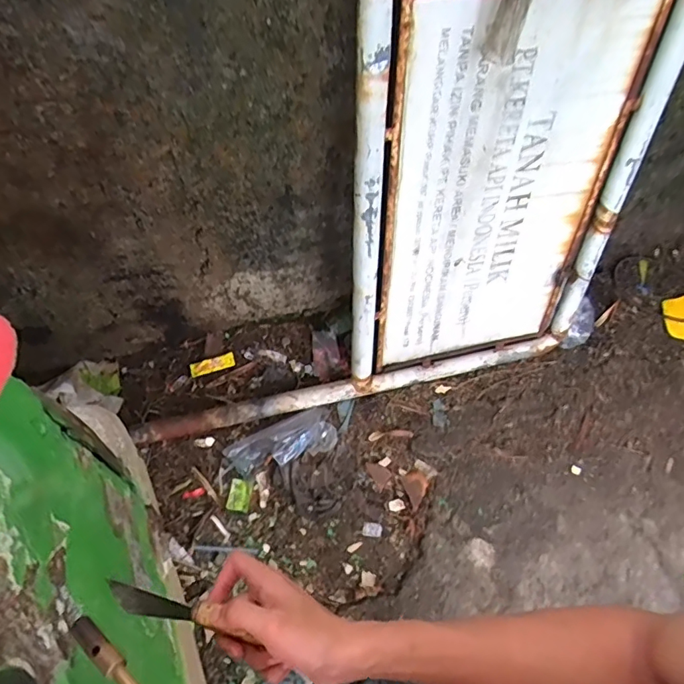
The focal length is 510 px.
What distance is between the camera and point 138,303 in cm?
128.8

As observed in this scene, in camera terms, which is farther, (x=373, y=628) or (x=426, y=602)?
(x=426, y=602)

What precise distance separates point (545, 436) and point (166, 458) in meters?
1.040

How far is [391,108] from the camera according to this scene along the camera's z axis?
90.2 cm

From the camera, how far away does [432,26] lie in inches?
32.97

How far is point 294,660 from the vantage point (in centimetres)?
37.4

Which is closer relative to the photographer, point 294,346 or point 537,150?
point 537,150

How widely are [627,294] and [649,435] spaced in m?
0.453

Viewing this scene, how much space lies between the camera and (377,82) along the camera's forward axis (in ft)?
2.793

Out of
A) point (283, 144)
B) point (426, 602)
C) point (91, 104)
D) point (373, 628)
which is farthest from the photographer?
point (426, 602)

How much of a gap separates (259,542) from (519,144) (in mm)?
1114

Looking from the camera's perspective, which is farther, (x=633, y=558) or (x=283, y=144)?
(x=633, y=558)

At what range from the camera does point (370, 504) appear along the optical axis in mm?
1342

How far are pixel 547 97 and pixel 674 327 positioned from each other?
1.020 m

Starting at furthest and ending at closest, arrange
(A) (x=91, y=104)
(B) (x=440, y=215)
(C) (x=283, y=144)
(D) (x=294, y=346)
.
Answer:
(D) (x=294, y=346) → (B) (x=440, y=215) → (C) (x=283, y=144) → (A) (x=91, y=104)

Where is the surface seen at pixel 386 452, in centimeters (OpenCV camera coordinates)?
(12.2, 30.2, 138.8)

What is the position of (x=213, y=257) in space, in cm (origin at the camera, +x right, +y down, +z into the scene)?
(-30.9, -20.4, 122.4)

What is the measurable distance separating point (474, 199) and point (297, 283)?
515 mm

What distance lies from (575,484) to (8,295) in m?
1.493

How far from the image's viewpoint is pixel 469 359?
1.478m

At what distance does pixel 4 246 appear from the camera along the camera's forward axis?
1.043m

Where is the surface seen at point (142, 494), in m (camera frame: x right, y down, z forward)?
(-0.290, 0.222, 0.739)

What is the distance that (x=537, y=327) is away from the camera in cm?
145.1
